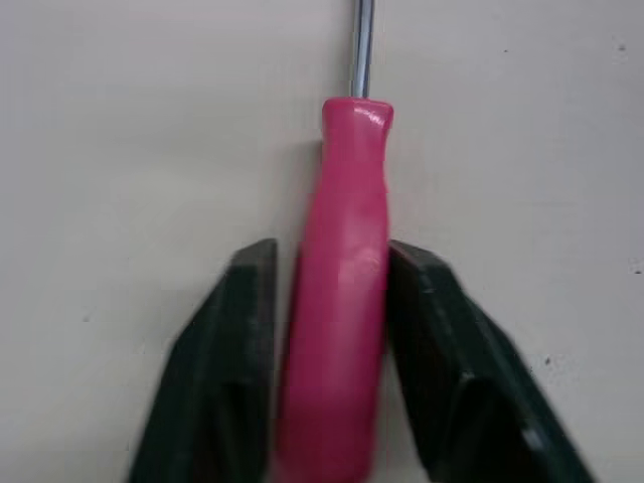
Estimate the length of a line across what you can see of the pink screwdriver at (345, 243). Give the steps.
Real size: about 1.9 cm
Opposite edges: (303, 239), (387, 248)
Apparent size = sqrt((387 - 303)^2 + (248 - 239)^2) = 84 px
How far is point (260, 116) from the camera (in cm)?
10.9
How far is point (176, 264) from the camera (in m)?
0.099
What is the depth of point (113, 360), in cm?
9.1
